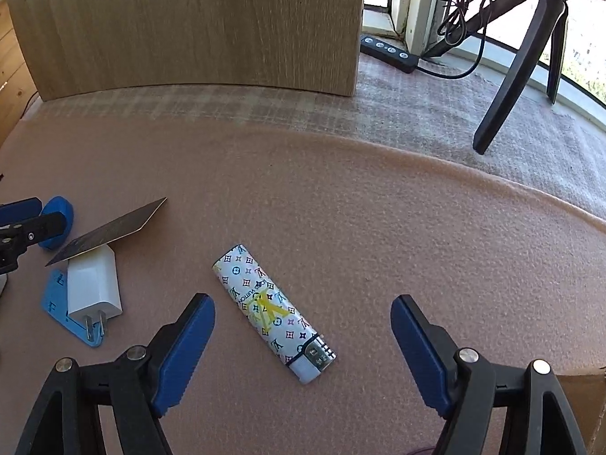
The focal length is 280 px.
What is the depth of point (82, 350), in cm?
13.4
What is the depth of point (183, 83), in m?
0.239
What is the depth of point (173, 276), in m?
0.155
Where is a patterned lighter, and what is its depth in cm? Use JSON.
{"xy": [296, 343], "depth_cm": 12.5}
